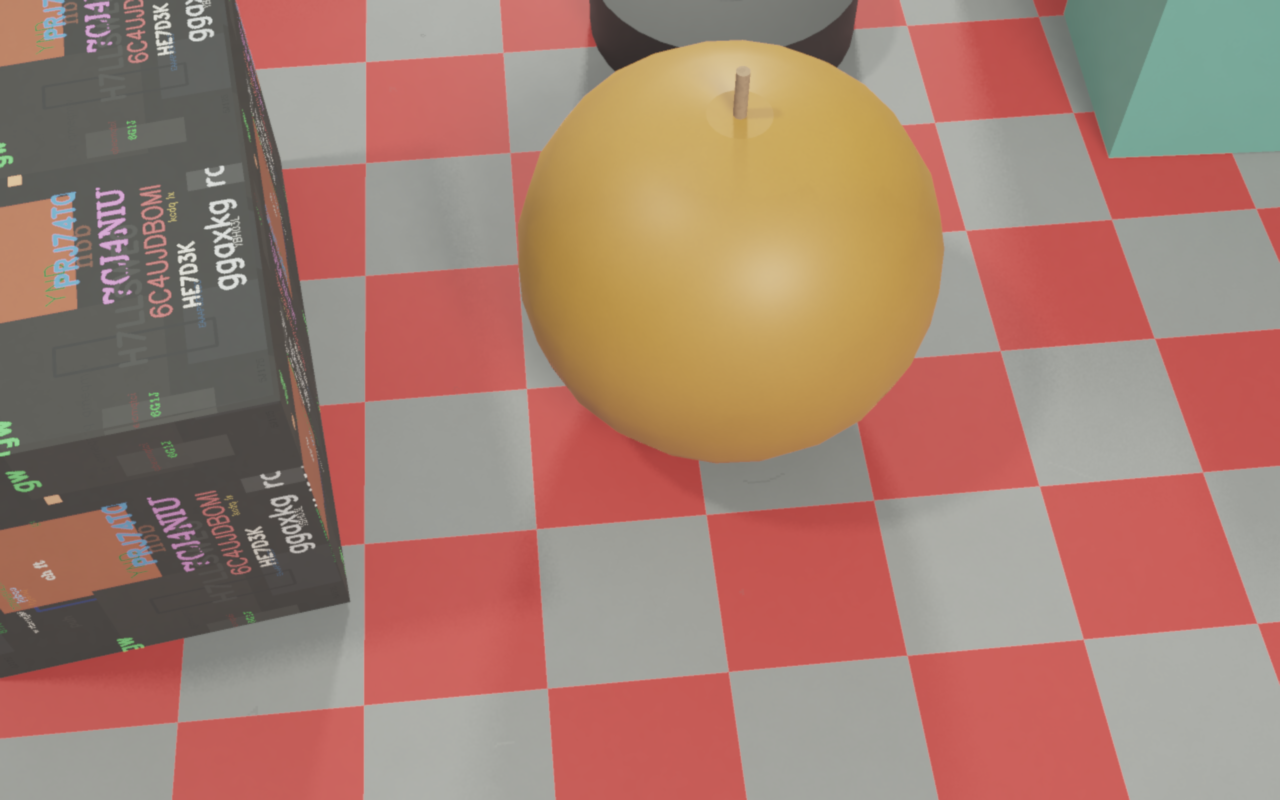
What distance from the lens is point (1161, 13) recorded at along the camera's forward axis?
0.325m

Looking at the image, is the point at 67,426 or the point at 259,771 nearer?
the point at 67,426

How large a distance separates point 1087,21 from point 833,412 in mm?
155

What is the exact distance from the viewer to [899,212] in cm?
26.7

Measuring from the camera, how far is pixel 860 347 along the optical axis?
26.7 cm

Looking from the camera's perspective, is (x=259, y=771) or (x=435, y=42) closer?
(x=259, y=771)

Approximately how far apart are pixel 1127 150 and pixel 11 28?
0.246 metres

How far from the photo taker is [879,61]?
0.380 m

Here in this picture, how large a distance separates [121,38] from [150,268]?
0.057 meters

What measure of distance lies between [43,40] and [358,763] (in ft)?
0.479

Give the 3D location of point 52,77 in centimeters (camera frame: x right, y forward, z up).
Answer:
(-10.7, 27.5, 5.9)

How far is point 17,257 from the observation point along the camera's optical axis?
25.2 centimetres

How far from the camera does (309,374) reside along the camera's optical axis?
31.0cm

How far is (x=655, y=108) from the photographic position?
26.8 cm

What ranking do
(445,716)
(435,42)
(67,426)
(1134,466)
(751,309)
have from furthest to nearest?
(435,42) → (1134,466) → (445,716) → (751,309) → (67,426)

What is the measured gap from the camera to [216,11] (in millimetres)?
285

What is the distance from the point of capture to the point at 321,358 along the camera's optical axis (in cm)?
32.8

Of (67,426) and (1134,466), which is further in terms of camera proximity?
(1134,466)

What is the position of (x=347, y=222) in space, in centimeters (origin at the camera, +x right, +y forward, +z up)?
(-6.8, 35.0, 4.1)

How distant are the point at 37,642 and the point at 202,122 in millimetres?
100

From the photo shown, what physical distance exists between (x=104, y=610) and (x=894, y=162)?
0.539 feet

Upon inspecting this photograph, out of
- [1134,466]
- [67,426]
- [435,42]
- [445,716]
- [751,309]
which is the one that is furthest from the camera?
[435,42]

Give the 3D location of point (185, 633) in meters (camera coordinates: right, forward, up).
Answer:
(-0.087, 0.289, -0.045)
